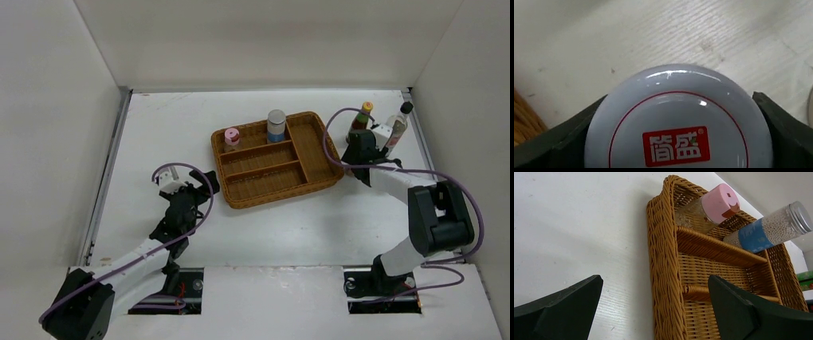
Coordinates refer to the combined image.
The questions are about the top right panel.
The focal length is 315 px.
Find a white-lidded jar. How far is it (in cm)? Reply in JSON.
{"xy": [679, 165], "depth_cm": 9.0}
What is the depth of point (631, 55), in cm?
19.7
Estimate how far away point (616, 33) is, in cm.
19.8
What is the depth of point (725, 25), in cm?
19.4
